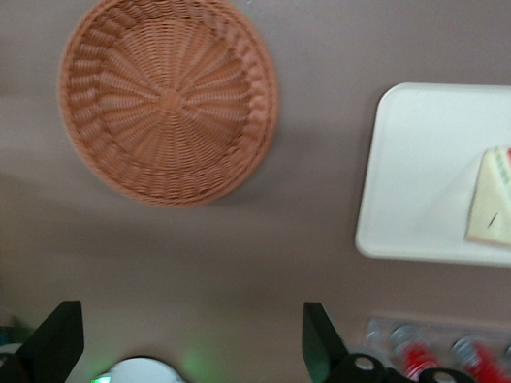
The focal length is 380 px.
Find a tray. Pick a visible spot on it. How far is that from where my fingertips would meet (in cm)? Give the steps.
Where the fingertips would meet: pixel (195, 307), depth ≈ 16.3 cm
Tray: pixel (414, 173), depth ≈ 55.1 cm
Forward = object depth - fingertip depth = 55.1 - 16.3 = 38.8 cm
Right of the fingertips ≈ 29.3 cm
Down from the fingertips ≈ -7.3 cm
Straight-line distance = √(forward² + right² + down²) = √(38.8² + 29.3² + (-7.3)²) = 49.2 cm
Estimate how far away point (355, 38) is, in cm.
49.7
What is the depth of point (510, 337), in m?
0.635
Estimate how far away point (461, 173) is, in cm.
54.5
